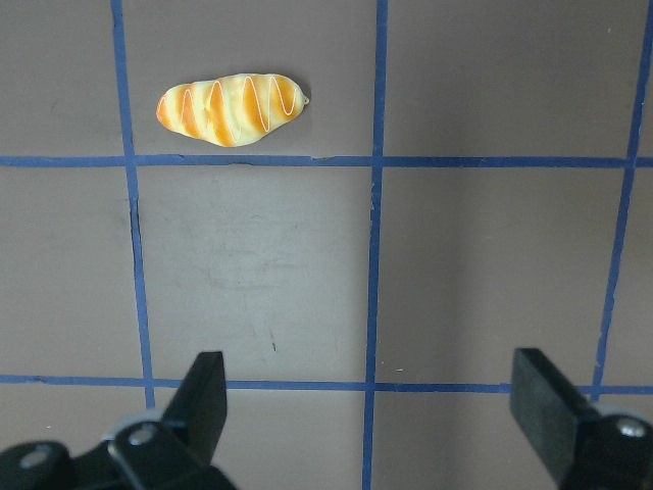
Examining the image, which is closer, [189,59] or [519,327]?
[189,59]

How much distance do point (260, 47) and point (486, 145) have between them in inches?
8.89

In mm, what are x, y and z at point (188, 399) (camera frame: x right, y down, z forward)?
(-35, 37, 113)

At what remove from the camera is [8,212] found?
0.47 metres

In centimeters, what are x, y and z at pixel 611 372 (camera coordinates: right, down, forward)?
(28.9, 13.5, 49.8)

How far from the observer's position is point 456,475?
0.53 meters

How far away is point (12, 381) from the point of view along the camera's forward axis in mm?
521

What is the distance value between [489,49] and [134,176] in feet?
1.15

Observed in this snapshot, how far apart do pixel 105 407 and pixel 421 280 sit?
373mm

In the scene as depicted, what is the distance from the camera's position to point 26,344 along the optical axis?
1.673 feet

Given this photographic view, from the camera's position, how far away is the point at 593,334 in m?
0.49

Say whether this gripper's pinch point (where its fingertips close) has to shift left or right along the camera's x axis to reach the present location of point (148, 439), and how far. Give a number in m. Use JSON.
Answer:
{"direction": "left", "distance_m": 0.049}

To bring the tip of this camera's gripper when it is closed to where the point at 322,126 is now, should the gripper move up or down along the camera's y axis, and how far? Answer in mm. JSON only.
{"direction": "up", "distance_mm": 148}

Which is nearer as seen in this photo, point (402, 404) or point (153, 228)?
point (153, 228)

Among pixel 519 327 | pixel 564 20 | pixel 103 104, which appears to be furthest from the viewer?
pixel 519 327

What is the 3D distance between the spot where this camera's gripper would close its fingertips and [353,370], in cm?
36.0

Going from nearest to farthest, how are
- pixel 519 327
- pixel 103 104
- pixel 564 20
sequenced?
pixel 564 20 < pixel 103 104 < pixel 519 327

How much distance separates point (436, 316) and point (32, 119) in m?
0.44

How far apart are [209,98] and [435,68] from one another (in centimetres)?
20.2

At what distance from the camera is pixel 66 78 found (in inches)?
17.43

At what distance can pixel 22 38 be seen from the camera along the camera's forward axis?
1.428 feet

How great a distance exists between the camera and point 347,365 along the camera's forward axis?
0.51 m

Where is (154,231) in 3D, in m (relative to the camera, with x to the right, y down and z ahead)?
(-0.180, -0.012, 0.476)

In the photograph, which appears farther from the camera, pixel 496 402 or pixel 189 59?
pixel 496 402

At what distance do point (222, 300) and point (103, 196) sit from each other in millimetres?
155

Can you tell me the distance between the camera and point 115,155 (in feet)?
1.50

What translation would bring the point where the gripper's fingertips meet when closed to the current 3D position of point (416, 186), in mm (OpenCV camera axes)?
(67, -93, 298)
